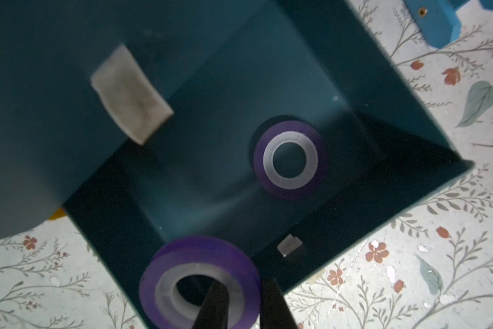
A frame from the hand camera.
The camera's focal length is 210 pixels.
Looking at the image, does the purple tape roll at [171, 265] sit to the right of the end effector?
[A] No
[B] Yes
A

